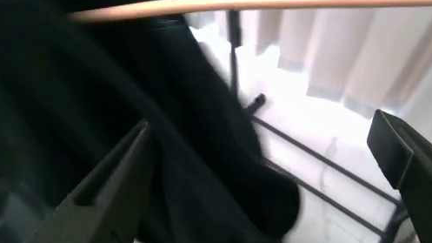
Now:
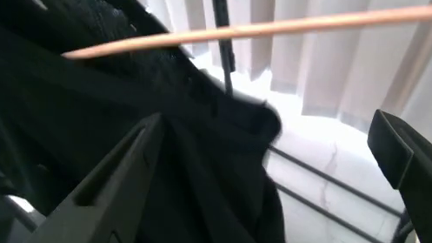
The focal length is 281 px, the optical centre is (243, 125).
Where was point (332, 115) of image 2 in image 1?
[336, 99]
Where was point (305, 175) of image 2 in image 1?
[305, 157]
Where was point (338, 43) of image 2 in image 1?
[351, 24]
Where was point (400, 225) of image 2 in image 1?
[395, 212]
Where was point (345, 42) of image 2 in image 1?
[358, 23]
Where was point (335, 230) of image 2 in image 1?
[332, 213]
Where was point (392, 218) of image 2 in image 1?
[388, 204]
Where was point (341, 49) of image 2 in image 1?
[353, 30]
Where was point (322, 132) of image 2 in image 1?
[325, 116]
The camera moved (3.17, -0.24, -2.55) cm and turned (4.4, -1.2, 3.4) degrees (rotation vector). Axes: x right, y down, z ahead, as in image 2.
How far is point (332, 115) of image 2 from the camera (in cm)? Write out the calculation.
In image 1: (336, 99)
Lens distortion: small
With the camera's turn undone = (336, 99) rotated by (-4.4, 1.2, -3.4) degrees = (341, 115)
Disparity in x = 341 - 332 = 9 px, too small to triangulate
Depth ~ 123.4 cm
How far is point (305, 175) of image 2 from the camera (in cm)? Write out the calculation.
In image 1: (305, 157)
Lens distortion: small
With the camera's turn undone = (305, 157) rotated by (-4.4, 1.2, -3.4) degrees = (314, 175)
Disparity in x = 314 - 305 = 9 px, too small to triangulate
Depth ~ 117.5 cm
